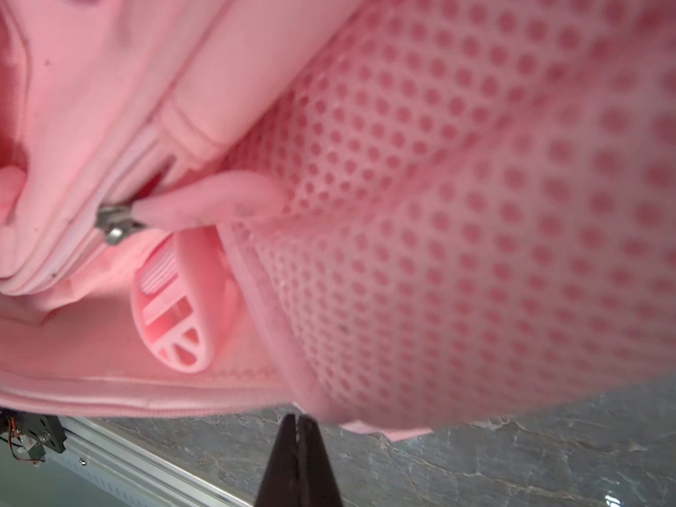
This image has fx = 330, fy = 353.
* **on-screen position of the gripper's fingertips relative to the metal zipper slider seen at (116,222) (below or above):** below
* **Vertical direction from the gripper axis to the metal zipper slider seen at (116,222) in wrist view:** up
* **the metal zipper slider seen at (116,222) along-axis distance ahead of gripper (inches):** 0.2
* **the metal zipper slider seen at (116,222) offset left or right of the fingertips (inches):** 1.6 to the left
